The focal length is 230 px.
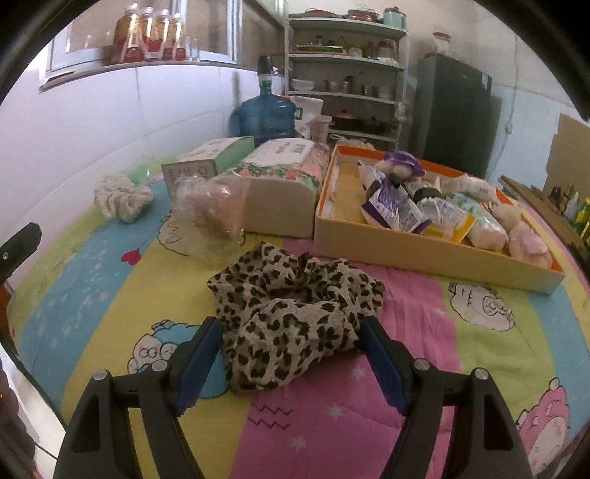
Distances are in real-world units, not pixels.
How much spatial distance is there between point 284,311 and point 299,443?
67 mm

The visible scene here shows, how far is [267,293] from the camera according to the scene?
4.91 inches

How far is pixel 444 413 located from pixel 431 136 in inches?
77.21

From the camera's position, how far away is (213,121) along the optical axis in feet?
2.284

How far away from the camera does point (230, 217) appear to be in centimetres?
15.0

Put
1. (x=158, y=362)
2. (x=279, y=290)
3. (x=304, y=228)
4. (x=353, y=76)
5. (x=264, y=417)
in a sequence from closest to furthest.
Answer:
1. (x=158, y=362)
2. (x=264, y=417)
3. (x=279, y=290)
4. (x=304, y=228)
5. (x=353, y=76)

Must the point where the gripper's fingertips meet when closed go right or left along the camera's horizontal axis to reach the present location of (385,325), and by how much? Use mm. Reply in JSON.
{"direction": "right", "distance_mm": 57}

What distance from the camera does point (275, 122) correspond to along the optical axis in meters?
0.847

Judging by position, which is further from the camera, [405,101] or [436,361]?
[405,101]

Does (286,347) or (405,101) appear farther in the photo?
(405,101)

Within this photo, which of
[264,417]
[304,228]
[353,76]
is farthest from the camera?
[353,76]

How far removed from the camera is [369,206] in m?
0.165

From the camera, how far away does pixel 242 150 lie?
0.213 metres

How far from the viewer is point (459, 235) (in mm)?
163

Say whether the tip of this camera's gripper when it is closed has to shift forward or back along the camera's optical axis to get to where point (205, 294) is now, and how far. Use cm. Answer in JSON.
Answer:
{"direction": "forward", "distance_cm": 1.9}

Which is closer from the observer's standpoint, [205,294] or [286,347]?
[286,347]

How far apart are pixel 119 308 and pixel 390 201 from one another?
240mm

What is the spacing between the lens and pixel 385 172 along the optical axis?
233 mm

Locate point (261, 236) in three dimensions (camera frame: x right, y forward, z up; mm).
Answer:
(-27, 194, 18)

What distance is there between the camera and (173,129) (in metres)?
0.501

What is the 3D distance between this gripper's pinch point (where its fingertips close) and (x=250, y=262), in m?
0.042

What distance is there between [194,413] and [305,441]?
0.058 meters

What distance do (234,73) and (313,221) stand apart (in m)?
1.006

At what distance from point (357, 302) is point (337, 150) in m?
0.269

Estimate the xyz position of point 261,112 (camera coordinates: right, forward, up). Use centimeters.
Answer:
(-13.0, 81.6, 61.5)

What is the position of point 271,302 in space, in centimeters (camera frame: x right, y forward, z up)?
(-1.0, 10.5, -2.1)

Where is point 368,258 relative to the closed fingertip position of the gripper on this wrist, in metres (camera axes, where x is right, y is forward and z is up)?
(0.056, 0.034, 0.036)
